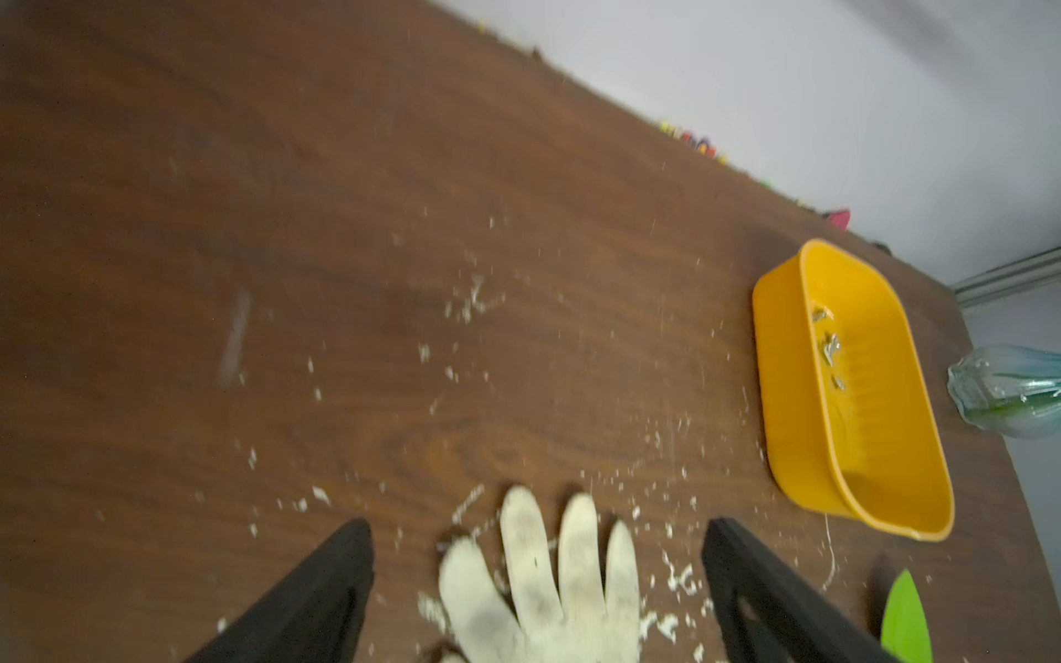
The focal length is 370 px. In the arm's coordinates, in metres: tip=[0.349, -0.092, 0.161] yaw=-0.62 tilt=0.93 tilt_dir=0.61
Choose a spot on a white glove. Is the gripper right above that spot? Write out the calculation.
White glove: pixel (576, 627)
Where the gripper would land: (431, 509)
Error right in the image ≈ 0.094 m
Error up in the image ≈ -0.064 m
Image right, in the arm's axes = (cos(yaw), sin(yaw)) = (cos(-0.62), sin(-0.62)) = (0.814, -0.581)
Image up, in the arm's axes = (-sin(yaw), cos(yaw)) = (0.581, 0.814)
Move = error right × image right + error up × image up = 0.094 × (0.814, -0.581) + (-0.064) × (0.581, 0.814) = (0.039, -0.107) m
New position = tip + move = (0.349, -0.092) + (0.039, -0.107) = (0.388, -0.199) m
Length of the move = √(0.039² + (-0.107)²) = 0.114 m
Lined up (within 0.02 m)? 0.114 ≥ 0.02, so no
